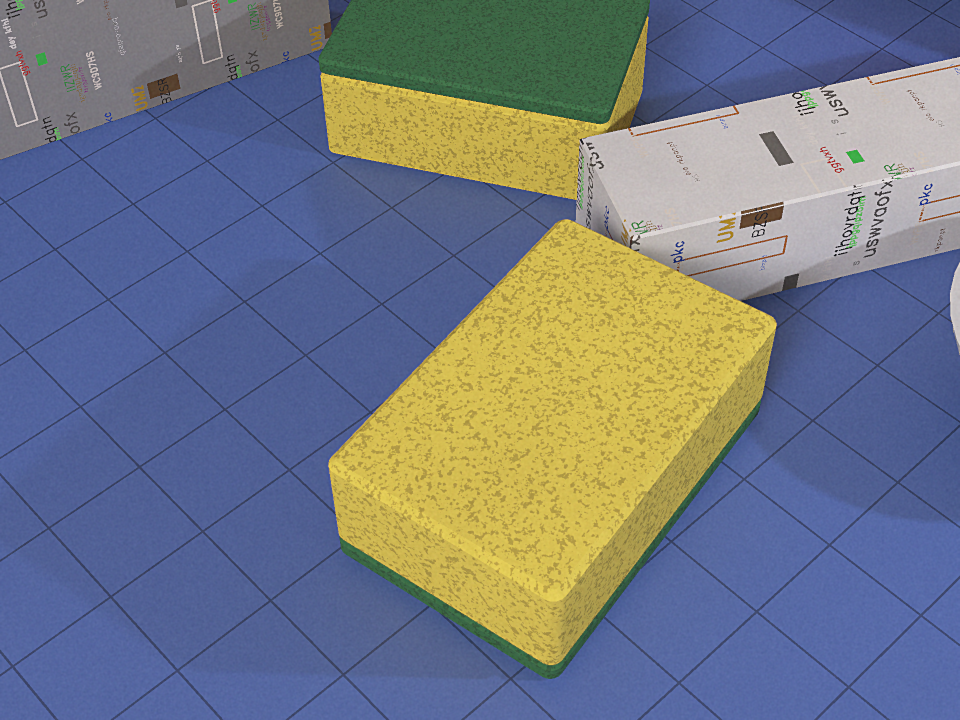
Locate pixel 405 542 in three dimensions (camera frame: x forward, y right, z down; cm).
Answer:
(37.5, -1.8, 4.5)

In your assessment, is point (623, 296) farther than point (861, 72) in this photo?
No

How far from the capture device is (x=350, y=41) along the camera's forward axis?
0.479 metres

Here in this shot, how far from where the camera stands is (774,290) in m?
0.460

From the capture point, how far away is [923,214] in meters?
0.454

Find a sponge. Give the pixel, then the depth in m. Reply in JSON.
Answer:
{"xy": [551, 442], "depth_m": 0.377}

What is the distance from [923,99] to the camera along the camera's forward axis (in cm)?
45.9

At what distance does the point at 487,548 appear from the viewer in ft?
1.171

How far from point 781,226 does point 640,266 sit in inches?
1.99

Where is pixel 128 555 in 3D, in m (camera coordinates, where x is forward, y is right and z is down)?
(0.404, -0.093, 0.052)

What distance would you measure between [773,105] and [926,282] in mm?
71

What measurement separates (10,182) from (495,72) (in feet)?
0.536

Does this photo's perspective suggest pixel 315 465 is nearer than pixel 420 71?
Yes

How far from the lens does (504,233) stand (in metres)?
0.480

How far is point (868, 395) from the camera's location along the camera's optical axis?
43.6cm

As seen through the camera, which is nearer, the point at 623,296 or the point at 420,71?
the point at 623,296

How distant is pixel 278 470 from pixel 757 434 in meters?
0.134

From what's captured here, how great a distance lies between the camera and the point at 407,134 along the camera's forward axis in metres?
0.486
